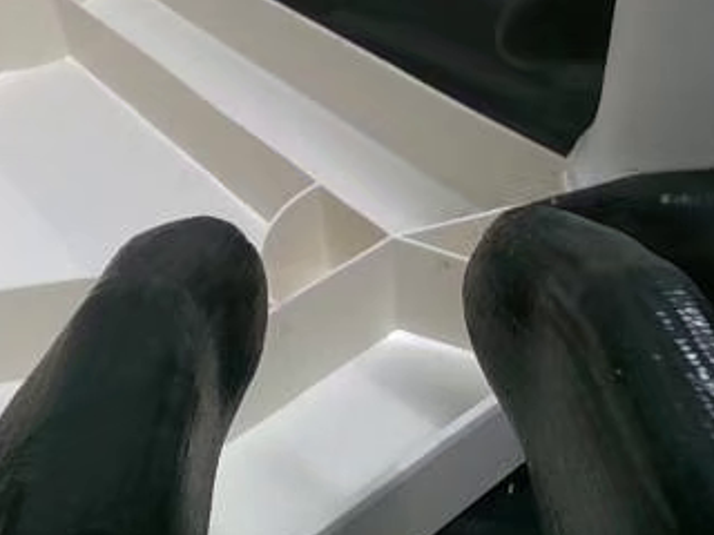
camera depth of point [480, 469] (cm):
19
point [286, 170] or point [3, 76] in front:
point [286, 170]
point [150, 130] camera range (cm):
28
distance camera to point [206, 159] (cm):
27
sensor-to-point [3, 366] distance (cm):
21
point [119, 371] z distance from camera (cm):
7
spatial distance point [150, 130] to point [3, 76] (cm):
7
